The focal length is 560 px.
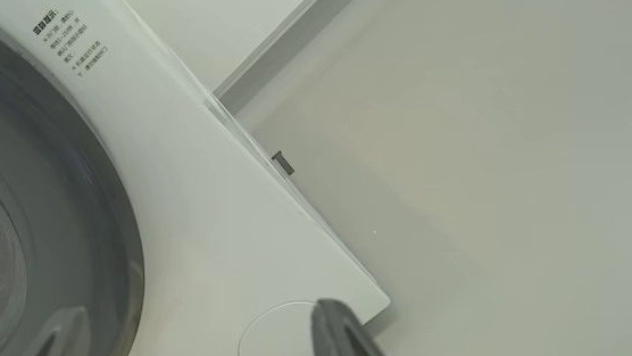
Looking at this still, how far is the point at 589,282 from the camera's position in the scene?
1.817 ft

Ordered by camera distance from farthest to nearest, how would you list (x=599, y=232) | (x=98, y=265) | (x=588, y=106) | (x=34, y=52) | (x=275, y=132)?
1. (x=275, y=132)
2. (x=588, y=106)
3. (x=599, y=232)
4. (x=98, y=265)
5. (x=34, y=52)

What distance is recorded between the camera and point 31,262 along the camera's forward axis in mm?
429

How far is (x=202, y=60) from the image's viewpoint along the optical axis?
1.064 metres

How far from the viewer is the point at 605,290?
543 mm

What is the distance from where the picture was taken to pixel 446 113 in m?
0.809

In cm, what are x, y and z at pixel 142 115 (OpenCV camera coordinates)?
(-12.7, -4.7, 41.4)

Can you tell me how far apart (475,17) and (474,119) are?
0.207 metres

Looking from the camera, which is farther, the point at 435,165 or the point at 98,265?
the point at 435,165

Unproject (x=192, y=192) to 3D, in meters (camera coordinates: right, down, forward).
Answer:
(-0.100, 0.012, 0.460)

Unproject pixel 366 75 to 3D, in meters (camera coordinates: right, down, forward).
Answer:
(0.079, -0.162, 0.981)

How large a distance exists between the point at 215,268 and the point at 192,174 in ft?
0.330

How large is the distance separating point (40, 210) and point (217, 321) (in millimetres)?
214

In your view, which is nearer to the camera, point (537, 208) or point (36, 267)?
point (36, 267)

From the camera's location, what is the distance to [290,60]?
1182 mm

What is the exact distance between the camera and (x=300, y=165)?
930 millimetres

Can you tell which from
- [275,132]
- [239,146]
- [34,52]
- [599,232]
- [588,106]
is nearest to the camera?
[34,52]

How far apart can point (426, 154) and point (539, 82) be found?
14.8 cm

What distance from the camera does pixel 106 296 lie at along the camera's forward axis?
427 millimetres

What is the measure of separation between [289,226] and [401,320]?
7.80 inches

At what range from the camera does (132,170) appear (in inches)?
16.88

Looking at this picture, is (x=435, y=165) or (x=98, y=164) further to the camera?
(x=435, y=165)

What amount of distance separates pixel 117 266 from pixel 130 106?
4.82 inches
